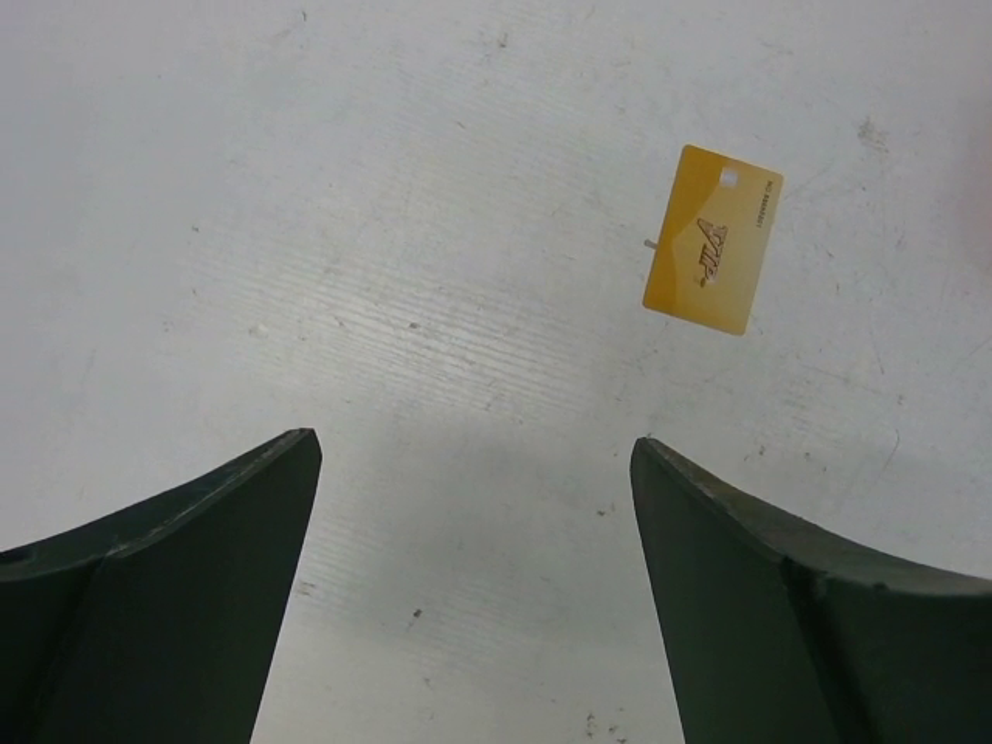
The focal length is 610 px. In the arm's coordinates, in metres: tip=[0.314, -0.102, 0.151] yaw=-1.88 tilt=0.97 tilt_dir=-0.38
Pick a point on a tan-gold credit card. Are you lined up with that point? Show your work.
Tan-gold credit card: pixel (724, 197)
Spot straight below the gripper: (455, 439)
Gap right in the image: about 0.131 m
Gap up in the image: about 0.121 m
Image right, in the arm's axes = (cos(yaw), sin(yaw)) = (cos(-1.88), sin(-1.88)) = (-0.304, -0.953)
Image up, in the arm's axes = (-sin(yaw), cos(yaw)) = (0.953, -0.304)
Move = gap right * image right + gap up * image up = 0.131 * (-0.304, -0.953) + 0.121 * (0.953, -0.304) = (0.075, -0.162) m
Goal = tip + move = (0.314, -0.102) + (0.075, -0.162) = (0.389, -0.264) m
Length of the move = sqrt(0.075^2 + (-0.162)^2) = 0.179 m
Lined up (within 0.02 m)? 0.179 >= 0.02, so no
